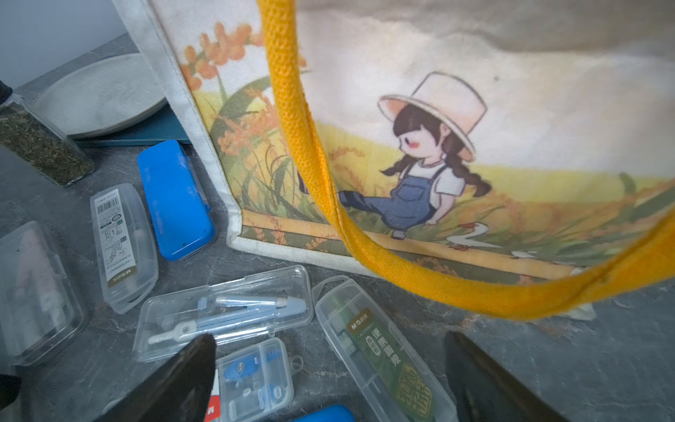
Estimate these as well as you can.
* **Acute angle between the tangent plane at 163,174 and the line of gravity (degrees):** 88°
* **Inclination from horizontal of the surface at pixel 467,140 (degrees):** 79°
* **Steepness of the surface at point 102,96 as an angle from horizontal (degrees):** 3°
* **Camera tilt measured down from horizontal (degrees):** 57°
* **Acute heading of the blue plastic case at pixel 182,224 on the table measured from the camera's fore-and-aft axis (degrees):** 33°
